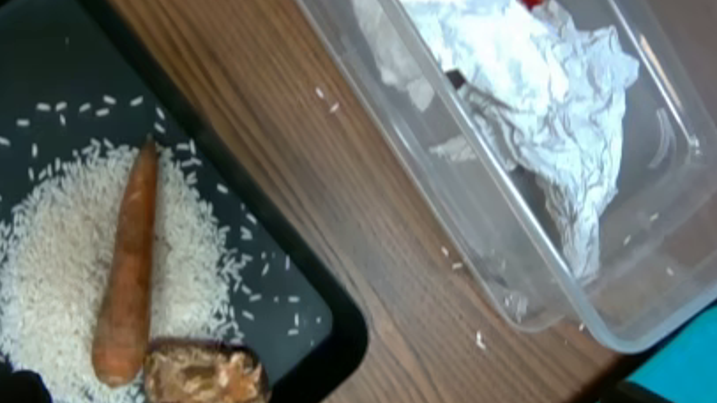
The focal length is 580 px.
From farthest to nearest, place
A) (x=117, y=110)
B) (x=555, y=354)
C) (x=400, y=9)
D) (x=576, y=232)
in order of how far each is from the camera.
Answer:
(x=555, y=354) → (x=576, y=232) → (x=117, y=110) → (x=400, y=9)

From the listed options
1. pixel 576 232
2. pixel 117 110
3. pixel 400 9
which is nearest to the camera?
pixel 400 9

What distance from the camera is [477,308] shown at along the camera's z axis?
357 mm

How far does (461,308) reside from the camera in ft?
1.16

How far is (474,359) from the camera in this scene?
0.36 metres

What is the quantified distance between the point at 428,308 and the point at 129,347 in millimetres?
171

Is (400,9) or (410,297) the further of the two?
(410,297)

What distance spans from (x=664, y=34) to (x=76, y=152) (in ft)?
1.16

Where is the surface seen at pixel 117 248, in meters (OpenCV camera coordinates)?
(-0.122, 0.024, 0.284)

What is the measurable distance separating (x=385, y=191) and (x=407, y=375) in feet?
0.36

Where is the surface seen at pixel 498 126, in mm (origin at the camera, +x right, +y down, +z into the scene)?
(79, -42, 328)

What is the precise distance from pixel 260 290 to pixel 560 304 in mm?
176

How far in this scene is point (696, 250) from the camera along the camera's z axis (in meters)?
0.31

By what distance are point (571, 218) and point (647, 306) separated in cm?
6.7

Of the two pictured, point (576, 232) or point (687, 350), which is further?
point (687, 350)

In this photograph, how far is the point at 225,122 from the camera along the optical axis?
0.32 m

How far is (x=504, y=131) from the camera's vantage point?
12.88 inches

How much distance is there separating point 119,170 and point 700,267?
297mm

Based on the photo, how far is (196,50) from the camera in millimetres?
313

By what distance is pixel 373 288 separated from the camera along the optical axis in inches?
13.42

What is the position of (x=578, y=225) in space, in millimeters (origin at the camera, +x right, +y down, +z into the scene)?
(123, 13, 328)

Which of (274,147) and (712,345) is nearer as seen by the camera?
(274,147)

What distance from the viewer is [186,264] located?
0.31m
